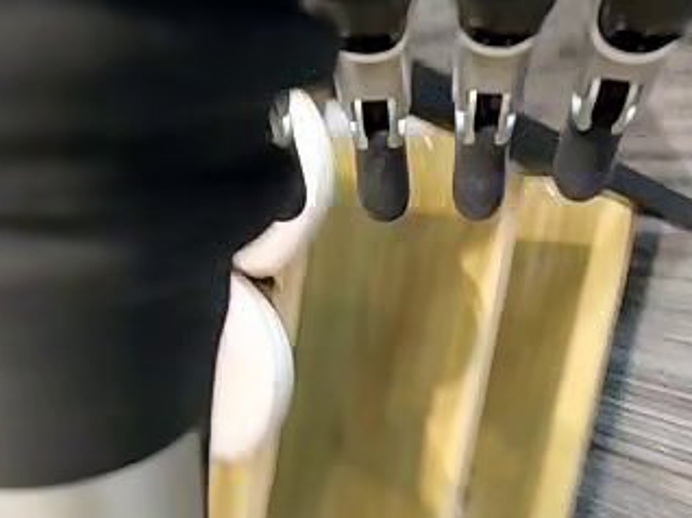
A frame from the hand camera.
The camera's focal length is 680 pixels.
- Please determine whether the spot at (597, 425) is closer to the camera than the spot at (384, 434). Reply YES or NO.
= NO
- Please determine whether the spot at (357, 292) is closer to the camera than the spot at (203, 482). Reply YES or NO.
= NO
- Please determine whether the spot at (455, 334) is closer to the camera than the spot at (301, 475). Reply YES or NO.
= YES
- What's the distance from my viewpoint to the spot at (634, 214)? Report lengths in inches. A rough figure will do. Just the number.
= 22
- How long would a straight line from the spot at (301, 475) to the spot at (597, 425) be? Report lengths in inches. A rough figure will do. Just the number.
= 12
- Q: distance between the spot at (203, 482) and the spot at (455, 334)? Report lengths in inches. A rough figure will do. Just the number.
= 16
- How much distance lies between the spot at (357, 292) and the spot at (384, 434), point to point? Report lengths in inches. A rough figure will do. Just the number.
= 4
